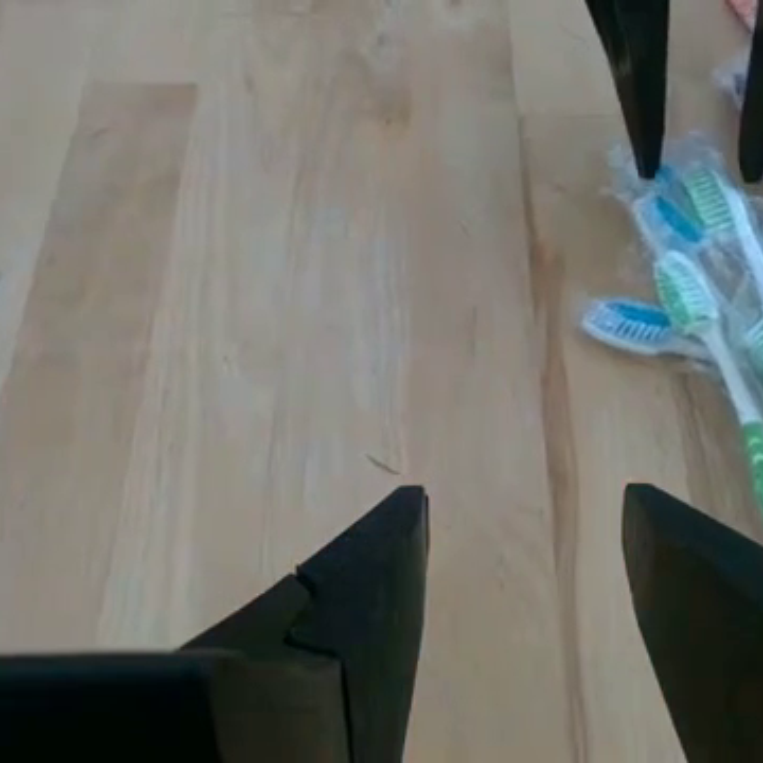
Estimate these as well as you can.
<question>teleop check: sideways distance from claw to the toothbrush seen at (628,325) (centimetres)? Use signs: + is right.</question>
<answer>4.9</answer>
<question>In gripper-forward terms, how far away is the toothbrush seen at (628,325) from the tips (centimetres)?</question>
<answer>13.6</answer>
